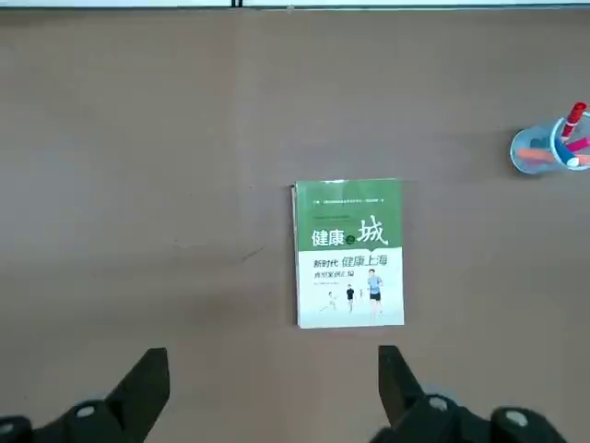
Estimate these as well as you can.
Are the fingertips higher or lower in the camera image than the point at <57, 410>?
The fingertips are higher in the camera image.
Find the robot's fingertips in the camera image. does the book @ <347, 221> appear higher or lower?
The book @ <347, 221> is higher in the camera image.
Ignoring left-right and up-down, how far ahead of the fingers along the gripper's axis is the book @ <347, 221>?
Around 42.6 cm forward.
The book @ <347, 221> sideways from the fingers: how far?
It comes to 8.9 cm to the right.
